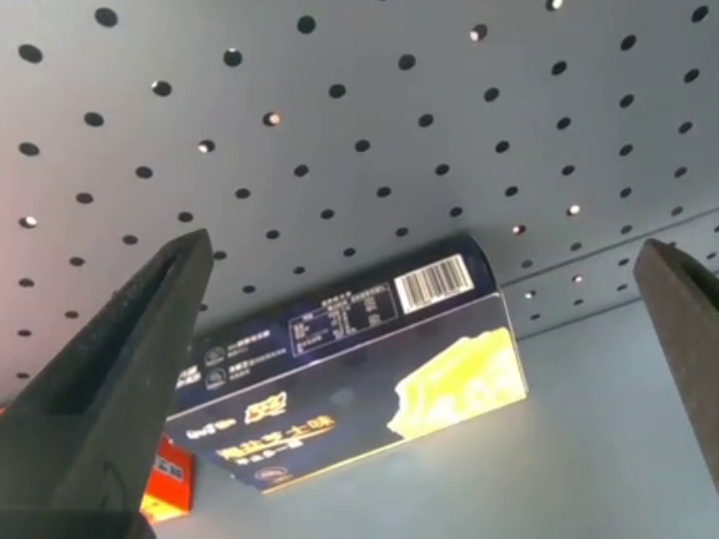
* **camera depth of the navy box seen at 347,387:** 244 millimeters
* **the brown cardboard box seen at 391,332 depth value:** Not in view
